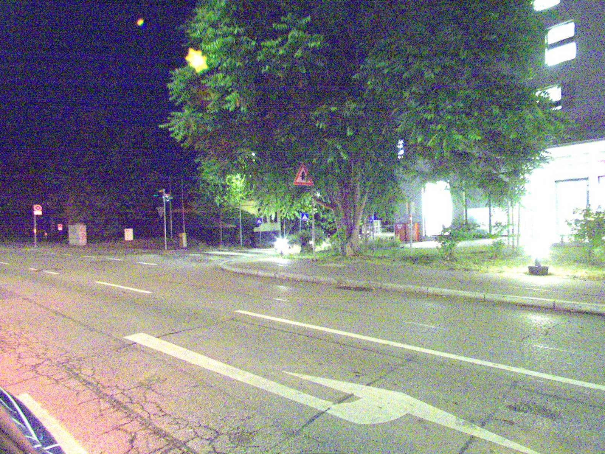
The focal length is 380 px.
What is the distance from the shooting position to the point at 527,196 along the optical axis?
33.0 ft

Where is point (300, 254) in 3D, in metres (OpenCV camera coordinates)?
(-0.09, 1.12, 15.91)

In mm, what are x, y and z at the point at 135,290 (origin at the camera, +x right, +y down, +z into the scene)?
(-3779, 1404, 8762)

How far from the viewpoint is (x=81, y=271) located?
532 inches

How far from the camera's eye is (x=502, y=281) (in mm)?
7722

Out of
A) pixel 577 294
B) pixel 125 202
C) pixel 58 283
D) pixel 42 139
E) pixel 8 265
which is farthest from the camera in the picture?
pixel 42 139

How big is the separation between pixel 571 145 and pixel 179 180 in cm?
3267

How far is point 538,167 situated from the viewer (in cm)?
1163

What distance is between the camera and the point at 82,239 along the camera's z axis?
99.0ft

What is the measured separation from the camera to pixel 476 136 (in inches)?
309

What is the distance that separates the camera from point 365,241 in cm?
1745

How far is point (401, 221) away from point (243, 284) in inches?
698

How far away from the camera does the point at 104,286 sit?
9.48 meters

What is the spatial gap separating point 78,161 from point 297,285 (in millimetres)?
28326

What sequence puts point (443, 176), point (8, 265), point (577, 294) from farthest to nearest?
point (8, 265) → point (443, 176) → point (577, 294)

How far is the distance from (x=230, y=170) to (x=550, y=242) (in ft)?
41.9

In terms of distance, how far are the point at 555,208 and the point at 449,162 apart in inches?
437

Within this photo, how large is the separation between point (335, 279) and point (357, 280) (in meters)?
0.60

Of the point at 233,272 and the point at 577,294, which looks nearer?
the point at 577,294

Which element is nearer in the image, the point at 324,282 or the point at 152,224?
the point at 324,282

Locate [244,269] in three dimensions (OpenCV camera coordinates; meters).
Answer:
(-1.78, 1.27, 11.70)

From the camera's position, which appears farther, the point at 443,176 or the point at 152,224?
the point at 152,224

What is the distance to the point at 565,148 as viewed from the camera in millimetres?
15893
